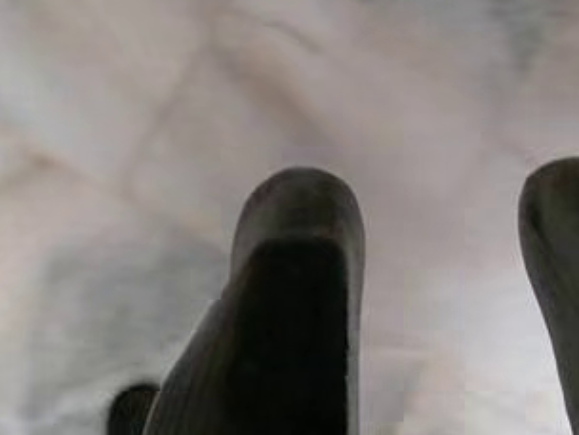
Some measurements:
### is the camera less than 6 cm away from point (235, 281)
no

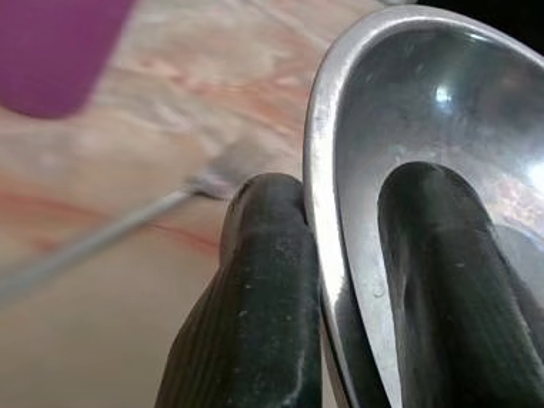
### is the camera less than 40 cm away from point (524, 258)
yes

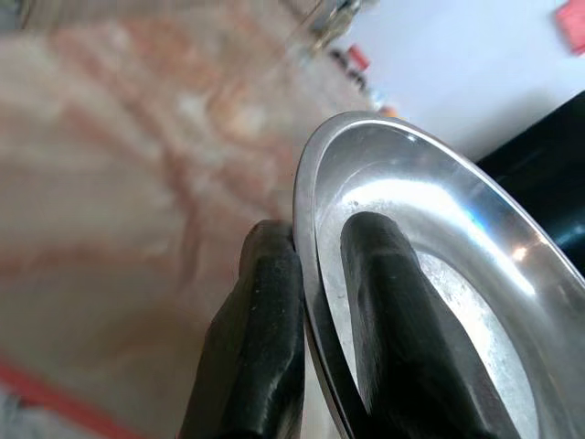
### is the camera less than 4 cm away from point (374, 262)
no

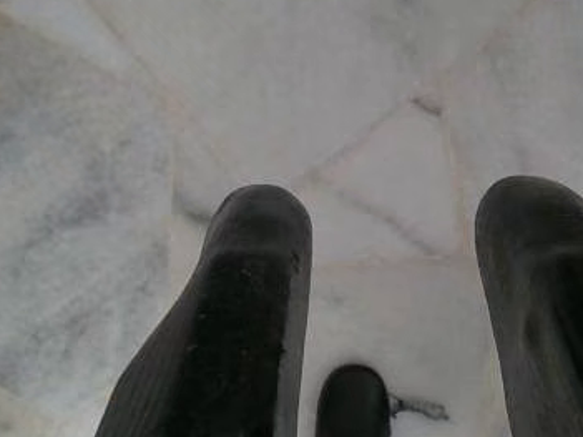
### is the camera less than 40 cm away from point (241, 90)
no

